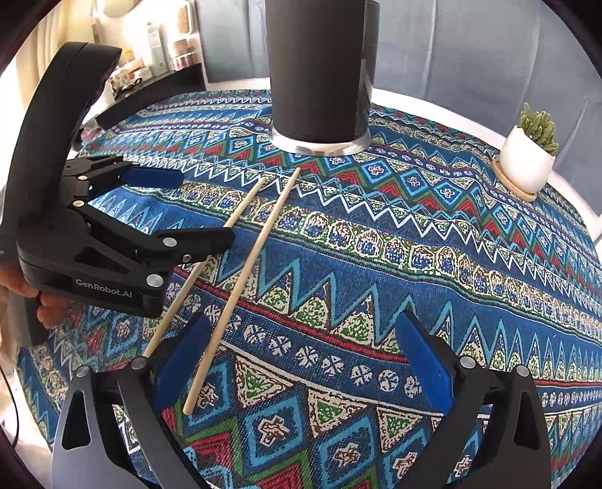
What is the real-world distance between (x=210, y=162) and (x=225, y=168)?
2.6cm

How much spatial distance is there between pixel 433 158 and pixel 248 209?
8.41 inches

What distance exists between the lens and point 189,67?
446 mm

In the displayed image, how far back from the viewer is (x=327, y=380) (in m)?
0.099

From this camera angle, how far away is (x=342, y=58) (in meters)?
0.139

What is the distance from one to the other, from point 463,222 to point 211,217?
0.647 feet

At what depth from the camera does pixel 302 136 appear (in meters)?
0.207

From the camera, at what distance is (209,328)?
10.1 centimetres

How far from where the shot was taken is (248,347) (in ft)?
0.360

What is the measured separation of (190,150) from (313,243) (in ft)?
0.663

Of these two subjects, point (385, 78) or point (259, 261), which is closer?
point (259, 261)

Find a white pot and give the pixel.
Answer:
[527, 158]

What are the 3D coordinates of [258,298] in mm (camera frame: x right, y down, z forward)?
(-23, 27, 126)

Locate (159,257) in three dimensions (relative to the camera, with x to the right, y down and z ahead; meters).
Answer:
(-0.063, 0.003, 0.091)

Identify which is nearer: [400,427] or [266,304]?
[400,427]

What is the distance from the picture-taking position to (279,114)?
0.666 feet

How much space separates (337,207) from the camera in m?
0.167
